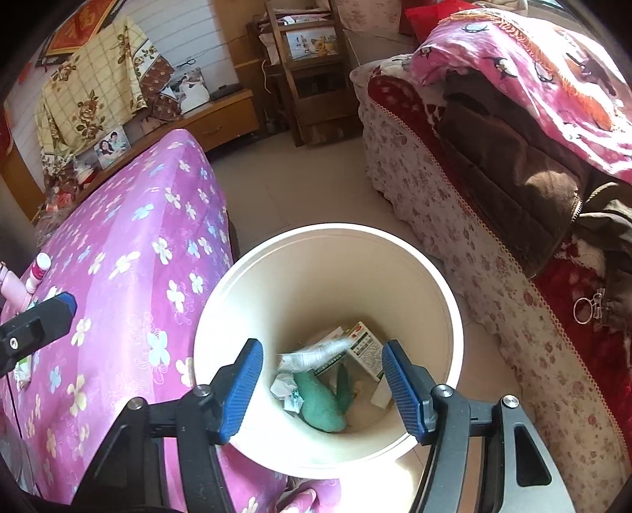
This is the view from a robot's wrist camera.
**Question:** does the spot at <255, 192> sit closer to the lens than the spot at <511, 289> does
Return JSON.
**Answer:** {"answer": false}

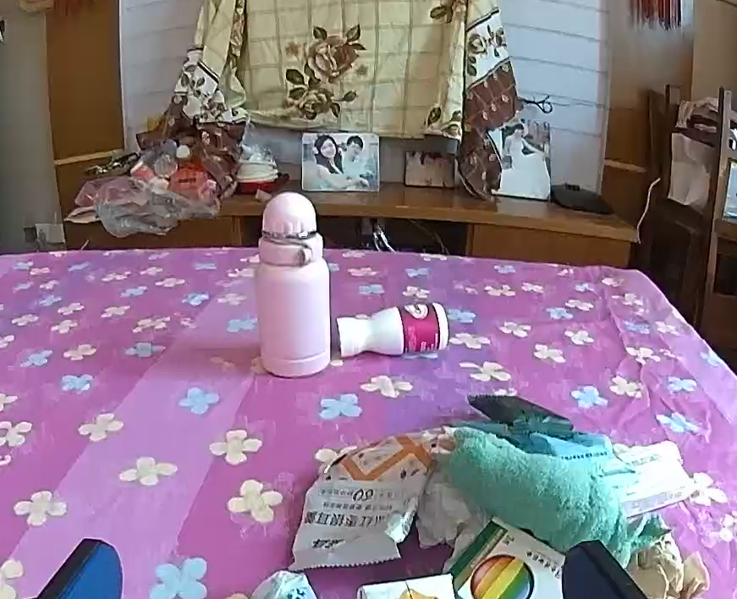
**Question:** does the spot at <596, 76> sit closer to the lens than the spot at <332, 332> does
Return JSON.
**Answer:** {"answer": false}

